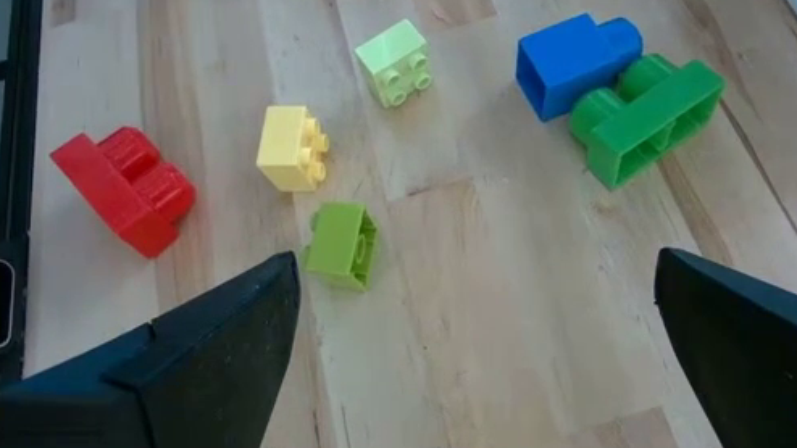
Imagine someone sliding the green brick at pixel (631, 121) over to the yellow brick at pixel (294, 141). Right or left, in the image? left
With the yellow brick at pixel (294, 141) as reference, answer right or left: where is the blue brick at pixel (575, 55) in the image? right
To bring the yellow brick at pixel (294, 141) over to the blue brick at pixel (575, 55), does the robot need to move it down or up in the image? up
